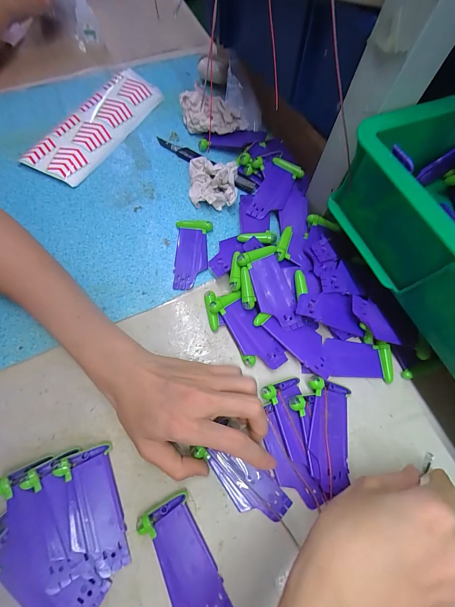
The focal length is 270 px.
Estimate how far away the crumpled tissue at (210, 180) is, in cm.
33.1
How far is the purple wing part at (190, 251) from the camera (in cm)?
31.5
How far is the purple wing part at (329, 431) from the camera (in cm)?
24.3
